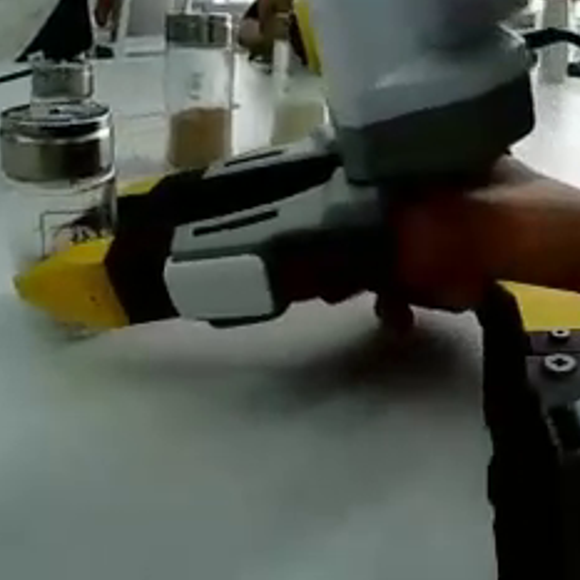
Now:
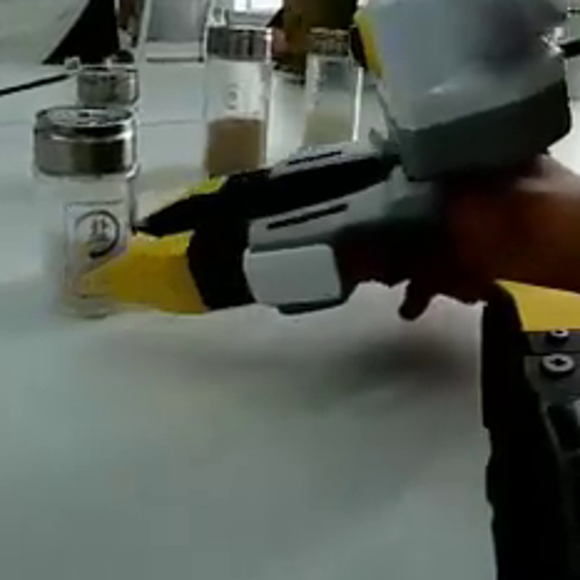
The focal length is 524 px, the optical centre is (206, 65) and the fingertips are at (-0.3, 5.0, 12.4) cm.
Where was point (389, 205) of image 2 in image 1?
[327, 210]
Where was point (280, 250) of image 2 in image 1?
[204, 259]
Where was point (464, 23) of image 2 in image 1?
[414, 8]
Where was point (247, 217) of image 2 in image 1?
[178, 222]
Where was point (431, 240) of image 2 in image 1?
[377, 246]
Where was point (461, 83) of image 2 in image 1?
[412, 75]
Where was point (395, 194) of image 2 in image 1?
[334, 198]
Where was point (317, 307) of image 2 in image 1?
[253, 320]
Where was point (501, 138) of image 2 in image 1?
[456, 135]
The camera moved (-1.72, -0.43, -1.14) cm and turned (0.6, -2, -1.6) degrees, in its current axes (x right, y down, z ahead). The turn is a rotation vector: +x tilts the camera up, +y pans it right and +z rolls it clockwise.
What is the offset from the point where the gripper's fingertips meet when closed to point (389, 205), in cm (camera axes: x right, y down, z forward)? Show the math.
Match in image 1: (327, 210)
Lens distortion: too large to triangulate
Depth ≈ 14.9 cm
Right of the camera ≈ 5.6 cm
Down from the camera ≈ 4.3 cm
From the fingertips = (right, down, depth) − fingertips = (5.6, 4.3, 14.9) − (-0.3, 5.0, 12.4) = (5.9, -0.7, 2.5) cm
Would the fingertips close on that exact spot? no
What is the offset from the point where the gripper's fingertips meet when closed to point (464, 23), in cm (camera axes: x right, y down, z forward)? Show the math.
Match in image 1: (414, 8)
Lens distortion: too large to triangulate
Depth ≈ 14.2 cm
Right of the camera ≈ 7.7 cm
Down from the camera ≈ -1.2 cm
From the fingertips = (right, down, depth) − fingertips = (7.7, -1.2, 14.2) − (-0.3, 5.0, 12.4) = (8.0, -6.2, 1.8) cm
Would the fingertips close on that exact spot? no
